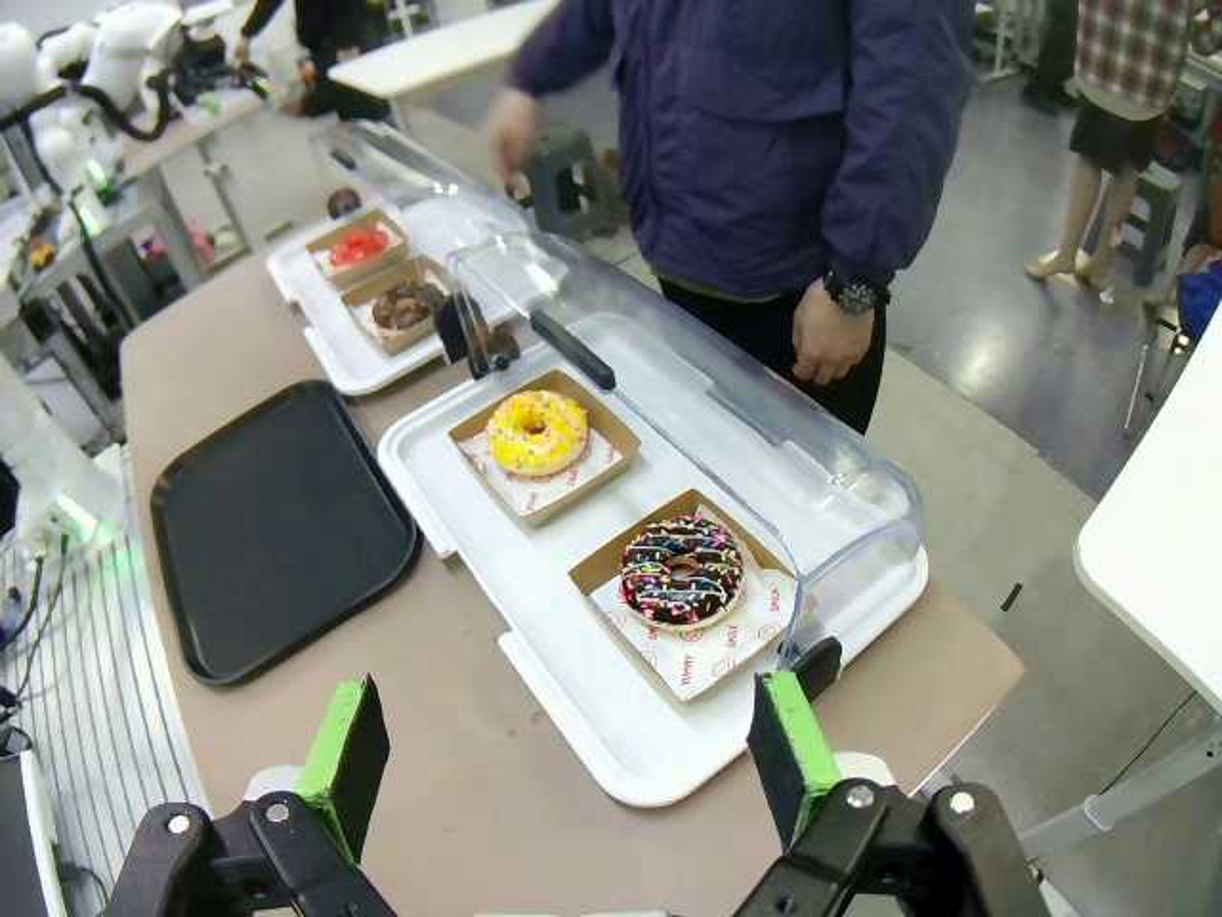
I'd like to know the width of the yellow donut. Spell it out.
Nine centimetres.

What distance separates the black tray near 281,526 from the yellow donut near 537,430? Spell it out.
Twenty-eight centimetres.

